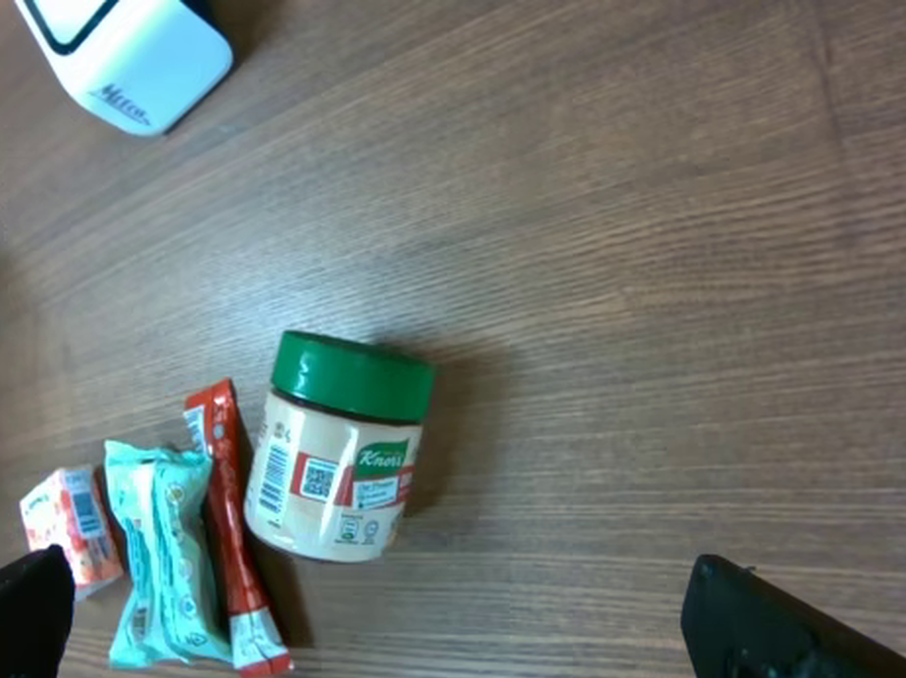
If a flashlight at the round green lid seen at x=338, y=373 were aimed straight at the white barcode scanner seen at x=138, y=51, which way across the photo would its beam point, right or left? Format: JSON
=> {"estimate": "left"}
If the white barcode scanner seen at x=138, y=51 had been mistakenly moved to exactly where the round green lid seen at x=338, y=373 is, which way would it need to go back in the image, left or right? Format: JSON
=> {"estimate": "left"}
